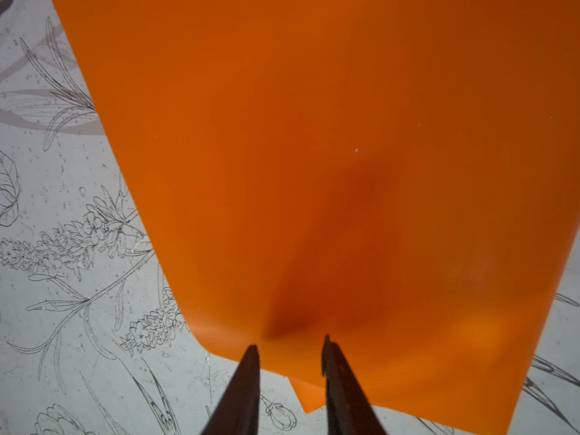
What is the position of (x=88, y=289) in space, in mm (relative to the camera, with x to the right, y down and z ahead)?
(-163, 54, 214)

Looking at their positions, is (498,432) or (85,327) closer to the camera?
(498,432)

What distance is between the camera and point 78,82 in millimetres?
175

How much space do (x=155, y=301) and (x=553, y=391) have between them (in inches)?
9.61

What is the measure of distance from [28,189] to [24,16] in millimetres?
116

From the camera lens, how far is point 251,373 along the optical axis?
0.079m

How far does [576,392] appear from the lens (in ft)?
0.432

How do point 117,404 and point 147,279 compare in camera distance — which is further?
point 117,404

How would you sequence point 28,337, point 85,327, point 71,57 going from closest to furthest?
1. point 71,57
2. point 85,327
3. point 28,337

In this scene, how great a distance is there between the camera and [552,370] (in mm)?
133

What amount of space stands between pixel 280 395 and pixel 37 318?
0.231 m

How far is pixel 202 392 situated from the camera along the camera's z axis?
202 mm

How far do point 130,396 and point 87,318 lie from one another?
0.235ft

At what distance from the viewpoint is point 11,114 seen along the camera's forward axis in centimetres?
19.8

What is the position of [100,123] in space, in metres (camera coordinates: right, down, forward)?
(-0.129, -0.060, 0.177)

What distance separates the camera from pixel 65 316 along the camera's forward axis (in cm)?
22.9

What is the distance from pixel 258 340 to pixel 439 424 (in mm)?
115

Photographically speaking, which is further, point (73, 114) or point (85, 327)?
point (85, 327)

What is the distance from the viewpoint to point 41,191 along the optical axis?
0.205 metres

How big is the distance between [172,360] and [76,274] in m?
0.102

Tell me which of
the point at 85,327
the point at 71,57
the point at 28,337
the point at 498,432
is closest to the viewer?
the point at 498,432

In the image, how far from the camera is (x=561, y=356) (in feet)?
0.427

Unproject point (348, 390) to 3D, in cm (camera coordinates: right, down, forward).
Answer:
(1.6, 4.4, 7.2)
